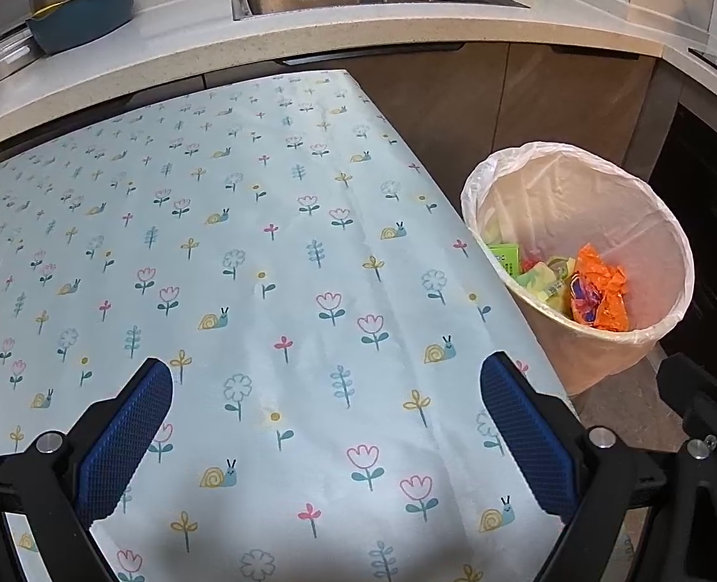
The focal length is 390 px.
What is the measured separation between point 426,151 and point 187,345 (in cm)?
59.0

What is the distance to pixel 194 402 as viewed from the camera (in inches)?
7.87

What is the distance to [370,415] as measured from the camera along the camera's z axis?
19.7 cm

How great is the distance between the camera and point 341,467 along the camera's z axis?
18.1 centimetres

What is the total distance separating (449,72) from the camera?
1.842 feet

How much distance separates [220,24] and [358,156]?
1.269 feet

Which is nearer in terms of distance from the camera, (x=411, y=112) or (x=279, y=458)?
(x=279, y=458)

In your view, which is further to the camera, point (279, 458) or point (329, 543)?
point (279, 458)

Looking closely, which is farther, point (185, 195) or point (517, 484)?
point (185, 195)

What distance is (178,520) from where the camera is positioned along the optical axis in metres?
0.159

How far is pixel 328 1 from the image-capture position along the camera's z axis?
2.599 ft

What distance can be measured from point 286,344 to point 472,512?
138 millimetres

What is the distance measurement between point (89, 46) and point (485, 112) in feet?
2.606

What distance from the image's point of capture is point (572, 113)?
703 millimetres

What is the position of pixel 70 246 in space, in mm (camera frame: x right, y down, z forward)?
(-253, -32, 278)

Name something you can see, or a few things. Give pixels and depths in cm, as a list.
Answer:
- white liner (661, 226): 32.9 cm
- blue pan (82, 9): 48.5 cm
- flowered tablecloth (226, 290): 24.8 cm
- orange wrapper (604, 293): 39.1 cm

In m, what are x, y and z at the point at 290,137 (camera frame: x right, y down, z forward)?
(-0.066, -0.151, 0.363)

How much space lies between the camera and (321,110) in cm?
39.9
